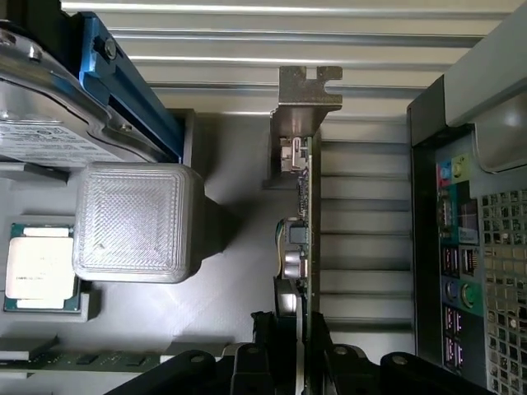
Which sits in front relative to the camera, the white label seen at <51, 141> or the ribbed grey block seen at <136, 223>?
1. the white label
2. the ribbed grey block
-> 2
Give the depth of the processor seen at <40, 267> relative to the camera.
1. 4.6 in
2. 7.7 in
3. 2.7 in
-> 2
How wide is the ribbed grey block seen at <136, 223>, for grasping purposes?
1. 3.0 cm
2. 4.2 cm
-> 1
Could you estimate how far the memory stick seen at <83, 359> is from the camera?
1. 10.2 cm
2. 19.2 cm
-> 2
